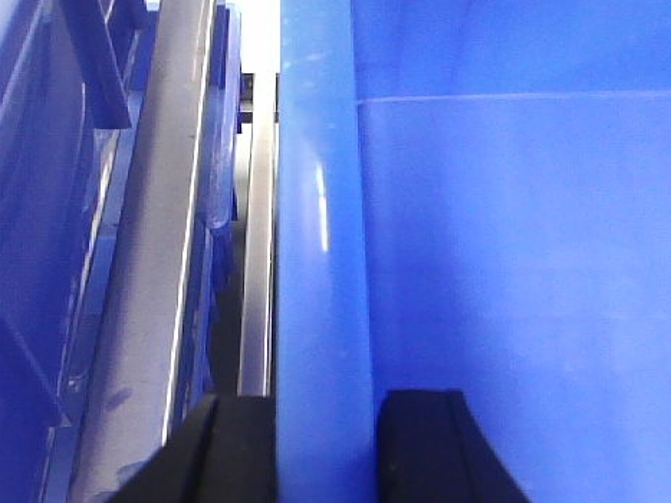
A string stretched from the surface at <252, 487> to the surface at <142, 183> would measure 297 millimetres.
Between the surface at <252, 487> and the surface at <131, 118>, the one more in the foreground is the surface at <252, 487>.
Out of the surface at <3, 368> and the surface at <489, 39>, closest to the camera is the surface at <3, 368>.
